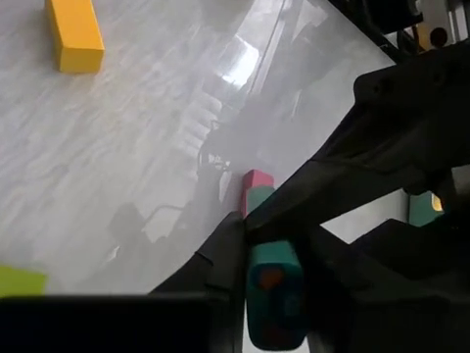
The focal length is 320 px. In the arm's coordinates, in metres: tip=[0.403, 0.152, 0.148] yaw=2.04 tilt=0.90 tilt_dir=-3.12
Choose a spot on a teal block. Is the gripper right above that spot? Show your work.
Teal block: at (271, 280)
Spot straight below the gripper: (262, 231)
Gap right in the image ≈ -0.014 m, ignoring height (the point only appears right of the landing spot because of the viewpoint)
Gap up in the image ≈ -0.019 m
Image right, in the arm's axes = (cos(yaw), sin(yaw)) = (cos(2.04), sin(2.04)) = (-0.452, 0.892)
Image up, in the arm's axes = (-sin(yaw), cos(yaw)) = (-0.892, -0.452)
Move = gap right * image right + gap up * image up = -0.014 * (-0.452, 0.892) + (-0.019) * (-0.892, -0.452) = (0.023, -0.004) m
New position = tip + move = (0.403, 0.152) + (0.023, -0.004) = (0.426, 0.148) m
Distance to move = sqrt(0.023^2 + (-0.004)^2) = 0.023 m
Lined up (within 0.02 m)? 0.023 >= 0.02, so no
